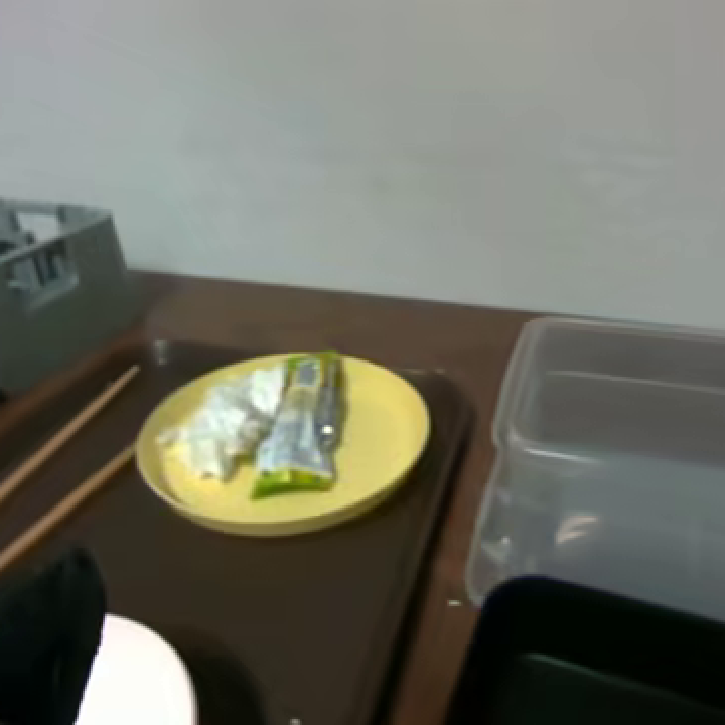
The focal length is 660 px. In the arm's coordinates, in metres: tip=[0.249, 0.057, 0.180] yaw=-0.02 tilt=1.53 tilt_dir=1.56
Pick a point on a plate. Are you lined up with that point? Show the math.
Plate: pixel (375, 454)
Where the gripper would land if it went straight down: below the image
Gap right in the image ≈ -0.032 m
Gap up in the image ≈ 0.277 m
Image right, in the arm's axes = (cos(yaw), sin(yaw)) = (cos(-0.02), sin(-0.02)) = (1.000, -0.020)
Image up, in the arm's axes = (-sin(yaw), cos(yaw)) = (0.020, 1.000)
Move = gap right × image right + gap up × image up = -0.032 × (1.000, -0.020) + 0.277 × (0.020, 1.000) = (-0.026, 0.278) m
Goal = tip + move = (0.249, 0.057) + (-0.026, 0.278) = (0.223, 0.335) m
Length of the move = √((-0.026)² + 0.278²) = 0.279 m
Lined up (within 0.02 m)? 0.279 ≥ 0.02, so no
